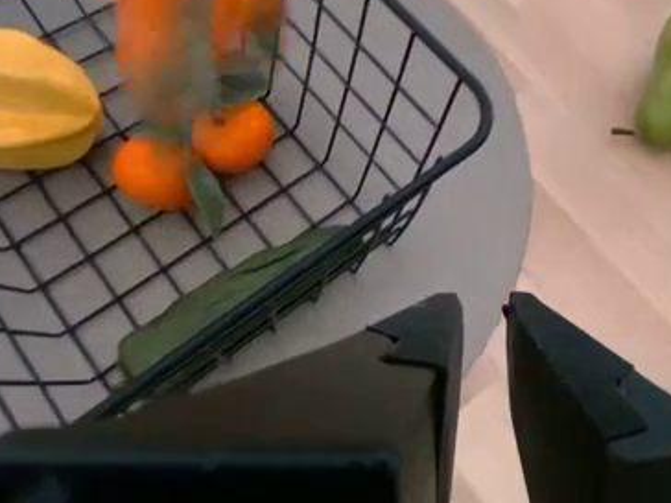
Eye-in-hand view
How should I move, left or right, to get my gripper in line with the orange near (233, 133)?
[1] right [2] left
[2]
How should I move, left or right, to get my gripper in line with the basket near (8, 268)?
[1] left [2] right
[1]
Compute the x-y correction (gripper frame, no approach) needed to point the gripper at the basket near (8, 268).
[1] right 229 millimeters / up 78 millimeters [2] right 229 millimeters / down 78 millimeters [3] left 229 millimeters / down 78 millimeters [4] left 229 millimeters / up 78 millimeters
[3]
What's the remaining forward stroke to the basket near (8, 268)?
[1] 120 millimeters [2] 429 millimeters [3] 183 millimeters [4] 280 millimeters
[3]
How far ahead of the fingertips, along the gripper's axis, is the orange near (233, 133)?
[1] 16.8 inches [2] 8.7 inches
[2]
